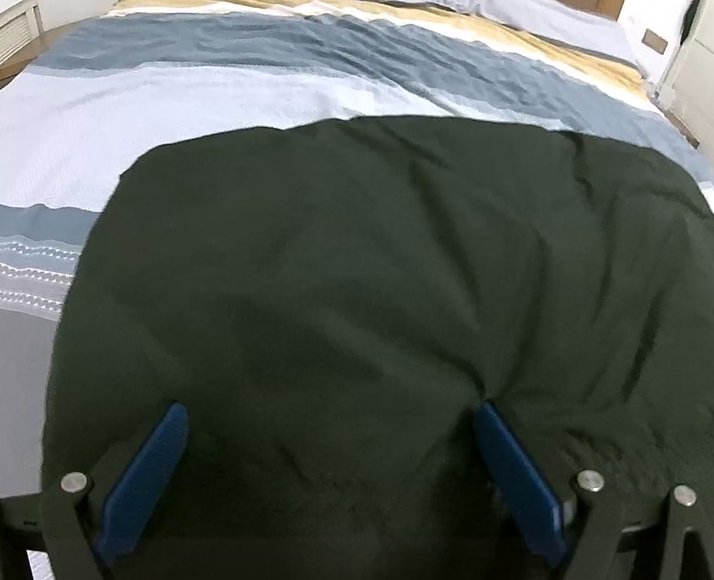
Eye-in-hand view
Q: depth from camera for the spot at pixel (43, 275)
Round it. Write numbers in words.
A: twenty-three centimetres
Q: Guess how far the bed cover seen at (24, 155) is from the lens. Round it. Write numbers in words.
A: thirty centimetres
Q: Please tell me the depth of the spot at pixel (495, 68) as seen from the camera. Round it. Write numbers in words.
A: fifty-nine centimetres
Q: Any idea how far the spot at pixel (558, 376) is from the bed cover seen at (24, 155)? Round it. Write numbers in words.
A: fifty-three centimetres
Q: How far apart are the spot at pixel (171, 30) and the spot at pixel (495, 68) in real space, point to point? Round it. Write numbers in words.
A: sixty-one centimetres
